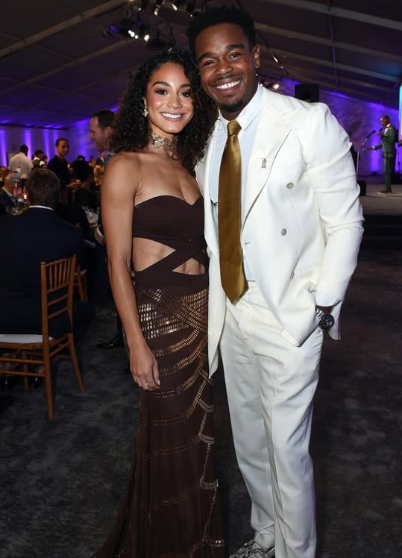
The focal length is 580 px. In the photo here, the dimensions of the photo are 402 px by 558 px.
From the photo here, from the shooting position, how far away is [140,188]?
5.76ft

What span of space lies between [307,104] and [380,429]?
1.95m

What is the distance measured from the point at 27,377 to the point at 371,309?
308 centimetres

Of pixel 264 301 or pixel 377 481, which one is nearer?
pixel 264 301

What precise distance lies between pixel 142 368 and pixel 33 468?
120 cm

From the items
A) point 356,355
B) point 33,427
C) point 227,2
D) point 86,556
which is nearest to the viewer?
point 86,556

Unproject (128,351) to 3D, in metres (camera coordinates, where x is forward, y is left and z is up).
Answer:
(1.82, 0.23, -0.23)

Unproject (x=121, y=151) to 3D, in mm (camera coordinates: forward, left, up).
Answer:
(1859, 257, 409)

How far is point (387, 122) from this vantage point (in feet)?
44.0

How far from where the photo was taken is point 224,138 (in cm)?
183

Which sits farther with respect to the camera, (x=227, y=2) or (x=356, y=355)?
(x=227, y=2)

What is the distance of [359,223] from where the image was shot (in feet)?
5.54

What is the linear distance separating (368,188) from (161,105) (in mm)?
14515

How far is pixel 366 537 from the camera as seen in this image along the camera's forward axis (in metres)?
2.14

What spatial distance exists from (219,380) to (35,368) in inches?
47.1

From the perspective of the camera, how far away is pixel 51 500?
2.38 meters

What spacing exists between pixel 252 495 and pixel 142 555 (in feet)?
1.38

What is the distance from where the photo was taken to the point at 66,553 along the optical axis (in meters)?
2.06

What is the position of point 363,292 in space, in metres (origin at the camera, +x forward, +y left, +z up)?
(5.76, -1.62, -0.13)

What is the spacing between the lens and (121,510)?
1.91 meters

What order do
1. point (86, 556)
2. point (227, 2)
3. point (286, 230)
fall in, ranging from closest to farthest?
point (286, 230) → point (86, 556) → point (227, 2)

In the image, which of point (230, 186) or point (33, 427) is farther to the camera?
point (33, 427)

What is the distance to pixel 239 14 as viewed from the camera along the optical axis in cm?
169
